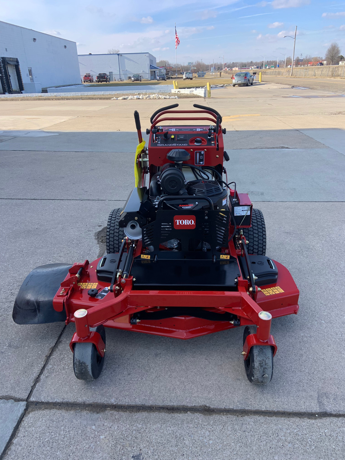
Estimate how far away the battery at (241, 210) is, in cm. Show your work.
Endpoints: (240, 193), (239, 227)
True span ≈ 32.1 cm
Span in pixels = √((240 - 239)² + (227 - 193)²) = 34 px
Focal length ≈ 340 px
Depth = focal length × true span / span in pixels = 340 × 32.1 / 34 = 321.0 cm
